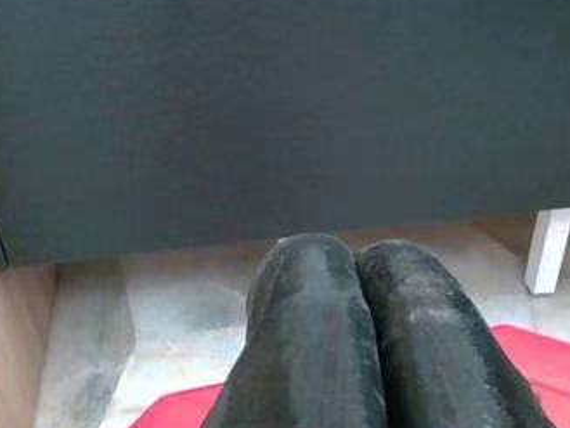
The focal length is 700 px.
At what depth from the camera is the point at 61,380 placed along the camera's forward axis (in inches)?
37.76

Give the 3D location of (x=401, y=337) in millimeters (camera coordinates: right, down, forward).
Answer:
(11, 12, 68)

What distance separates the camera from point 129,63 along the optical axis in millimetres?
712

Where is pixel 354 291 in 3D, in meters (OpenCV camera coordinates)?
(0.007, 0.008, 0.074)

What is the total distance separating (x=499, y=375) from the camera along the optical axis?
63 millimetres

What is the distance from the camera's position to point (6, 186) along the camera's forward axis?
2.479ft

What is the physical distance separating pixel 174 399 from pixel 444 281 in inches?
10.73

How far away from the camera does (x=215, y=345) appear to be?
39.93 inches

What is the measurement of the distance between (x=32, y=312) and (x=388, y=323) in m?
0.947

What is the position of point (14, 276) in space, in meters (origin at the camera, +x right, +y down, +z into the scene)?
(-0.342, 0.079, 0.884)

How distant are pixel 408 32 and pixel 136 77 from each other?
287 millimetres

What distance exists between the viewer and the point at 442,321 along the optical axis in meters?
0.069

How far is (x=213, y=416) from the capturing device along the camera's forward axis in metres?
0.062

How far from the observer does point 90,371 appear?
3.186ft

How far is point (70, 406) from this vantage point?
0.917 meters
